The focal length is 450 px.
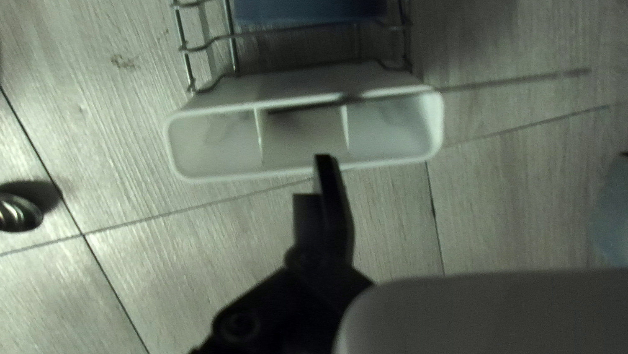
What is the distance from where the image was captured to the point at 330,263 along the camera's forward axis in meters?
0.108

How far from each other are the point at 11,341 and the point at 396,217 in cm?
40.8

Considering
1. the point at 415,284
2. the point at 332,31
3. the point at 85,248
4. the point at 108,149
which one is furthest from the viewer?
the point at 85,248

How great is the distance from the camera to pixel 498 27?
33.5 centimetres

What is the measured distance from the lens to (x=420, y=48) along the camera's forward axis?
0.339 meters

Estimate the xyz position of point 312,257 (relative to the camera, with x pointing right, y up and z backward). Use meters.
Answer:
(0.000, -0.019, -0.109)

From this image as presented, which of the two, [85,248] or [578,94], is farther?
[85,248]

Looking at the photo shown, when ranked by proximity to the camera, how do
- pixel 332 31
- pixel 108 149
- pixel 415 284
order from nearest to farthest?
pixel 415 284 < pixel 332 31 < pixel 108 149

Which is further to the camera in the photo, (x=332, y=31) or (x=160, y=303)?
(x=160, y=303)

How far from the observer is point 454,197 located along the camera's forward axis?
1.313ft

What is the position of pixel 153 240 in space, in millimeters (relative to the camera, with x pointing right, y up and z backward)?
(-145, -58, -400)

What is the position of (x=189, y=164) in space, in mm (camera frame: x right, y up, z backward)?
(-74, 7, -265)

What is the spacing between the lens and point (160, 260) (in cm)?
41.1

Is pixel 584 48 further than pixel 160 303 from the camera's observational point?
No

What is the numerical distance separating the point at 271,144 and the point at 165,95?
0.109m

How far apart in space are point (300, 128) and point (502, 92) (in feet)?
0.538

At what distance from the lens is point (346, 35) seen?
1.084ft

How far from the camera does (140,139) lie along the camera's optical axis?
356mm

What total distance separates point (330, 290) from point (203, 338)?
400 mm

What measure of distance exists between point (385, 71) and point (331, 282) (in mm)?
215

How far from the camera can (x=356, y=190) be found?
0.391 metres

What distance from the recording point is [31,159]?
0.358 metres

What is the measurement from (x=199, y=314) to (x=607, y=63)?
16.15 inches
